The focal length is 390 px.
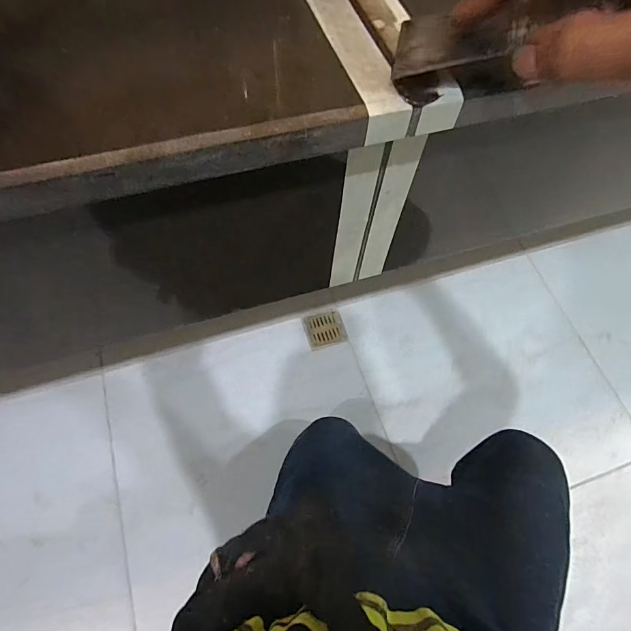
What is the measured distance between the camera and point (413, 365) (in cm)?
101.3

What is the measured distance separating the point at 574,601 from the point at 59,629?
3.418 ft

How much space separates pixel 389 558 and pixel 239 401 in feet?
1.636

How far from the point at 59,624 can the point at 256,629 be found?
2.377ft

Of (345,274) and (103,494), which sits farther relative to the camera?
(103,494)

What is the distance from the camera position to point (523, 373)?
3.263 ft

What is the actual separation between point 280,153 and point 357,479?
0.570m

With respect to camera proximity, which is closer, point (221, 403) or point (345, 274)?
point (345, 274)

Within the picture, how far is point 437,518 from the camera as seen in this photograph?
1.836 ft

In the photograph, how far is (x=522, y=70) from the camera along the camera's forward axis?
178 mm

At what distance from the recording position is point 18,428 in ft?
2.822

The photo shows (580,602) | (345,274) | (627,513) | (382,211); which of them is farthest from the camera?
(627,513)

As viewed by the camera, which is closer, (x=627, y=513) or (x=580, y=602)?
(x=580, y=602)

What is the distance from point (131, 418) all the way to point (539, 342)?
1.037 meters

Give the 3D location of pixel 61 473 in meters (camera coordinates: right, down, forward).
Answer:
(-0.562, 0.351, 0.867)

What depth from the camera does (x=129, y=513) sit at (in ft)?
2.697

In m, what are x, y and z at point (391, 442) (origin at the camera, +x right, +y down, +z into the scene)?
(0.181, 0.301, 0.906)

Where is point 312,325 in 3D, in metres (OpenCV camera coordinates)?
(-0.008, 0.028, 1.041)

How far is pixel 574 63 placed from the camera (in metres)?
0.154

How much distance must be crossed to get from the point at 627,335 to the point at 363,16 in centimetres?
120.1

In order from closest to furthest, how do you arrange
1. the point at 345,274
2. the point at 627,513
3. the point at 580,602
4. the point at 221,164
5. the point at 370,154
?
the point at 221,164 < the point at 370,154 < the point at 345,274 < the point at 580,602 < the point at 627,513

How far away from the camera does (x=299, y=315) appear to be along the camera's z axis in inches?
41.58

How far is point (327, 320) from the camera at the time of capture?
1.050 metres
